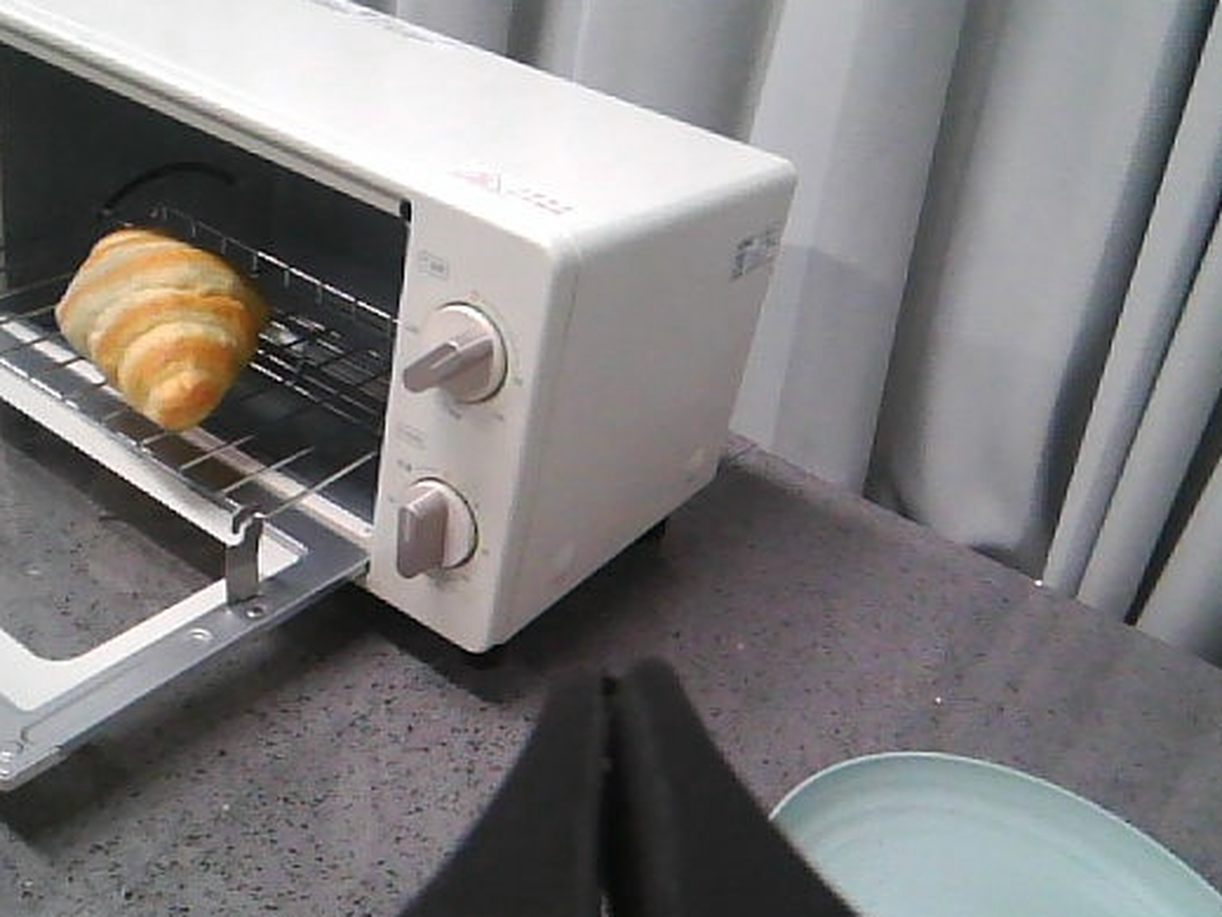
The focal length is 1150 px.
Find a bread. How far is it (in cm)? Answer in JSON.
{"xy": [153, 309], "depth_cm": 48.2}
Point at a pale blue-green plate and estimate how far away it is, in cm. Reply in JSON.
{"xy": [1046, 911], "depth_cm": 43.5}
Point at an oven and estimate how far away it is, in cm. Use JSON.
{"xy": [508, 264], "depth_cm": 39.6}
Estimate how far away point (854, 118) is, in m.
0.627
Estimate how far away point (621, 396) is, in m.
0.464
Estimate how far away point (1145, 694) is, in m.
0.576
